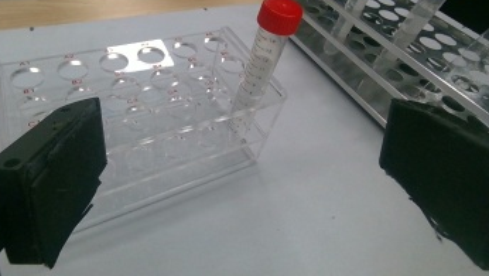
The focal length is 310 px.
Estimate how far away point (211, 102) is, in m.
0.179
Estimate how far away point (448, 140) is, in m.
0.072
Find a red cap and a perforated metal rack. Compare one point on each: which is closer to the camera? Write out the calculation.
Red cap: pixel (280, 13), depth ≈ 14.6 cm
Perforated metal rack: pixel (423, 74), depth ≈ 23.6 cm
Comparison: 14.6 < 23.6
Closer: red cap
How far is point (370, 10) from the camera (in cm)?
29.2
